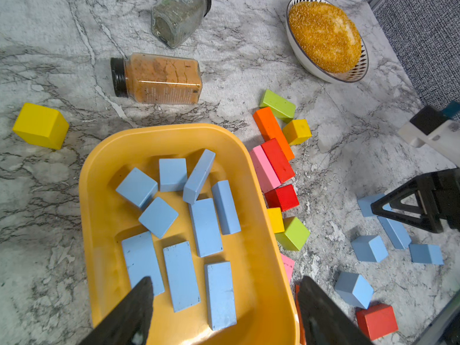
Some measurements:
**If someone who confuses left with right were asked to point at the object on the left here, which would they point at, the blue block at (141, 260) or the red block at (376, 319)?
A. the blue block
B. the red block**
B. the red block

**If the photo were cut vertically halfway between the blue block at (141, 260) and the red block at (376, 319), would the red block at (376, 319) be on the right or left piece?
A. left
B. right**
B. right

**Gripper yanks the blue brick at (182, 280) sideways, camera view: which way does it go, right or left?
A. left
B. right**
B. right

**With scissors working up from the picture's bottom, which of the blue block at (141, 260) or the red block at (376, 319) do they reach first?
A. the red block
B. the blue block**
A. the red block

